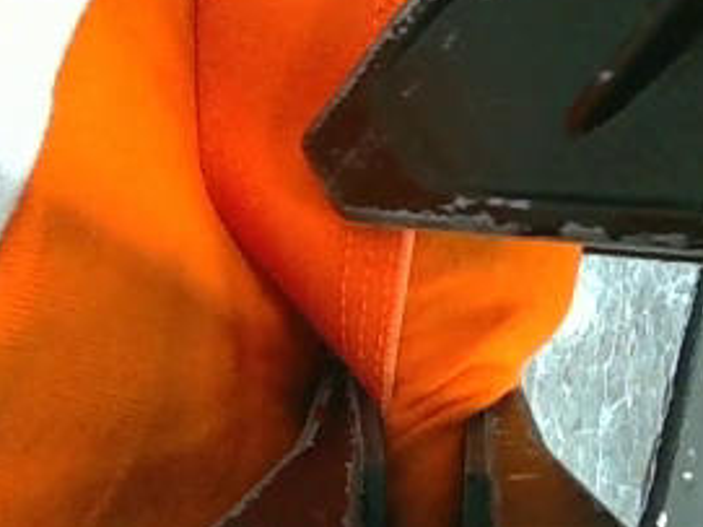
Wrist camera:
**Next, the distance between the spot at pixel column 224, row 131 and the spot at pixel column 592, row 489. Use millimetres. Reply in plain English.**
About 127 mm, straight-line.

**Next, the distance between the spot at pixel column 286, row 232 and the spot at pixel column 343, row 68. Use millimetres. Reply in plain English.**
About 20 mm, straight-line.

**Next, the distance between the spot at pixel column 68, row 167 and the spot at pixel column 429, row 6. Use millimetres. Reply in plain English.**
About 39 mm, straight-line.

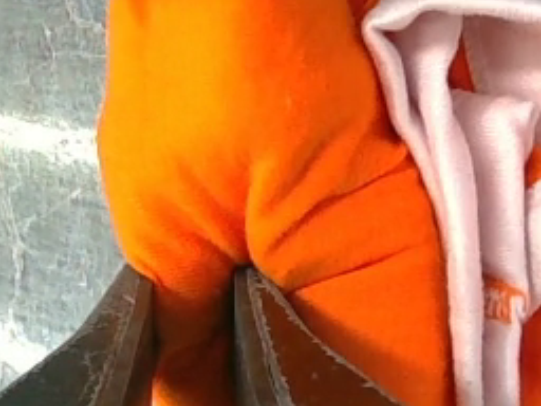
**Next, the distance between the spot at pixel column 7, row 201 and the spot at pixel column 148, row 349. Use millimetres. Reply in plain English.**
About 108 mm, straight-line.

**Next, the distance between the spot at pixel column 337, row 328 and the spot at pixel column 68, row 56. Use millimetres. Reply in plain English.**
About 111 mm, straight-line.

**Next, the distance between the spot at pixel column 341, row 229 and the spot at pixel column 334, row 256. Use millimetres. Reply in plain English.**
About 4 mm, straight-line.

